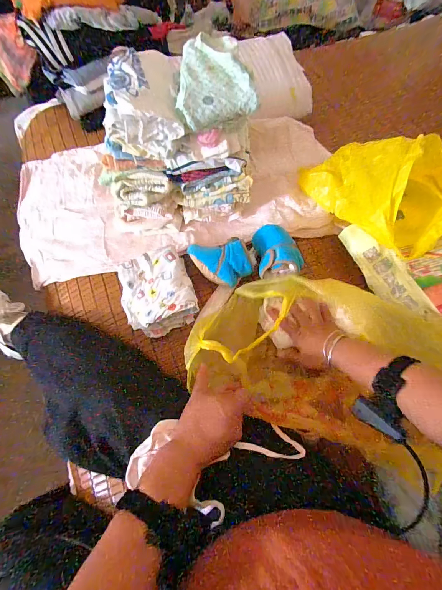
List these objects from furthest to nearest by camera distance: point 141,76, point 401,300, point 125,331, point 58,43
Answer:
point 58,43 > point 125,331 > point 401,300 > point 141,76

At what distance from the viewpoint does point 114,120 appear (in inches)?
18.82

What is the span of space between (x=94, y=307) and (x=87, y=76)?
0.602 meters

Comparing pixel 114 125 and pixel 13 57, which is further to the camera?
pixel 13 57

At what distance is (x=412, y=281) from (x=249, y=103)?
0.419m

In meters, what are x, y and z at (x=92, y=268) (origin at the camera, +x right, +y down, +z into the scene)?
(-0.293, -0.061, 0.682)

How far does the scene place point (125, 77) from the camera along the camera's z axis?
46.7 cm

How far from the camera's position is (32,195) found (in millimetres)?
801

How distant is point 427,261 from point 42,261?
0.834m

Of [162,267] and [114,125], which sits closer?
[114,125]

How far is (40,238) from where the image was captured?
2.443 ft

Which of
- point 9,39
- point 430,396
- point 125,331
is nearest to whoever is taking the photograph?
point 430,396

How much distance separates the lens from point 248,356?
0.537 metres

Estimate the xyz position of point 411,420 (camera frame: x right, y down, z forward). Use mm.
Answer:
(242, 159, 381)

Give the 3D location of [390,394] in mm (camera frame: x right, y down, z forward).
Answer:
(226, 133, 400)

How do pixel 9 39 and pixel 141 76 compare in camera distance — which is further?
pixel 9 39

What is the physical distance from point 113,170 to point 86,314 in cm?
30.9

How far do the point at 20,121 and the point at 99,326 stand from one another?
2.676 feet

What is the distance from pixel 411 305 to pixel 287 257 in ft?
0.789

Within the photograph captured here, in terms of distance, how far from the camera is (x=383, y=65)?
126.1 cm

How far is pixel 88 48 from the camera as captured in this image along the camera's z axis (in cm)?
73.9

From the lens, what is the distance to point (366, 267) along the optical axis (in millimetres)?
611

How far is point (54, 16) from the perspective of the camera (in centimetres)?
68.9
